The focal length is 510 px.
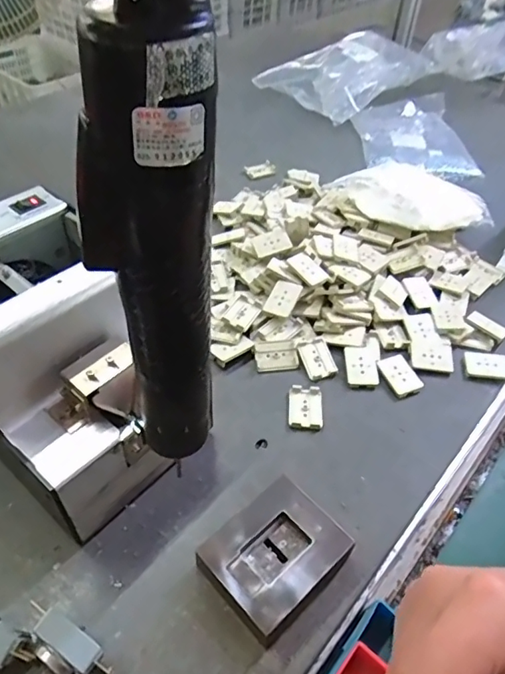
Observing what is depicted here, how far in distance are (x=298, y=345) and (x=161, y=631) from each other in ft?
0.81

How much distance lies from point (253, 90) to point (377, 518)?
2.137ft

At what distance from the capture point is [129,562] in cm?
33.6

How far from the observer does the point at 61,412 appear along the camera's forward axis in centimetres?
31.7

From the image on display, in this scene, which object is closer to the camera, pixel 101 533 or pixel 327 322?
pixel 101 533

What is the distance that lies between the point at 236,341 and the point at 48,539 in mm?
213

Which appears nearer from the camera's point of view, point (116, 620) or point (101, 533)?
point (116, 620)

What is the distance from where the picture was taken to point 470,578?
19.0 cm

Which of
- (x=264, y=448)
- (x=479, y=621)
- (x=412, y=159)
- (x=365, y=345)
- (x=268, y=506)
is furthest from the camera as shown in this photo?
(x=412, y=159)

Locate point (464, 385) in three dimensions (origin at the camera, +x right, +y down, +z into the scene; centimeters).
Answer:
(18.8, 4.3, 45.1)

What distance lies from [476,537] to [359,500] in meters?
0.11

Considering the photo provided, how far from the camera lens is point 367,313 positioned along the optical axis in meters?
0.48

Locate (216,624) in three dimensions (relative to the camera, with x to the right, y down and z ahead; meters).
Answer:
(-0.022, 0.176, 0.313)

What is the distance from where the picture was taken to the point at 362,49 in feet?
2.58

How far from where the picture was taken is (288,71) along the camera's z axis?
77.4 cm

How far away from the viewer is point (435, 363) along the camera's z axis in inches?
17.97

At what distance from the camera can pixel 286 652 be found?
1.001 ft

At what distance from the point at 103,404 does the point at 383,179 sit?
0.41 m

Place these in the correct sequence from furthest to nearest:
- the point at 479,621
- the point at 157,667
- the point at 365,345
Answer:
the point at 365,345
the point at 157,667
the point at 479,621

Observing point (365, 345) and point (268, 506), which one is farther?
point (365, 345)

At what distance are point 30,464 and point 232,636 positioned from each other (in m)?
0.16

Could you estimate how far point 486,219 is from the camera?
561 millimetres

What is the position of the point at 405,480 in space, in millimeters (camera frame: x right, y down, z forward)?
(117, 109, 388)
